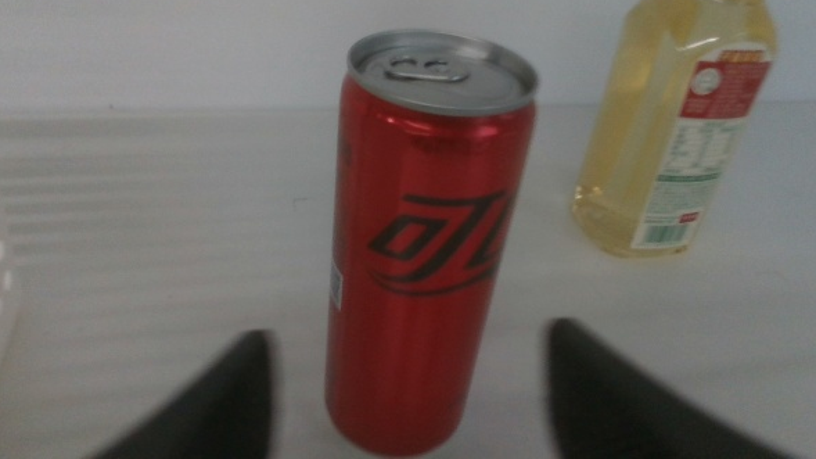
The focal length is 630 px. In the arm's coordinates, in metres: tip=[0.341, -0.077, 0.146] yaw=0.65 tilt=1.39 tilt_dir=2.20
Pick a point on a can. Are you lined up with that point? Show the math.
Can: pixel (424, 237)
Going straight down, the gripper lands: below the picture
Gap right in the picture ≈ 0.005 m
Gap up in the picture ≈ 0.059 m
Picture right, in the arm's axes = (cos(yaw), sin(yaw)) = (cos(0.65), sin(0.65)) = (0.796, 0.605)
Picture up, in the arm's axes = (-sin(yaw), cos(yaw)) = (-0.605, 0.796)
Move = gap right · picture right + gap up · picture up = 0.005 · (0.796, 0.605) + 0.059 · (-0.605, 0.796) = (-0.032, 0.050) m
New position = tip + move = (0.341, -0.077) + (-0.032, 0.050) = (0.309, -0.027) m
Length of the move = √((-0.032)² + 0.050²) = 0.059 m
Lined up (within 0.02 m)? 0.059 ≥ 0.02, so no
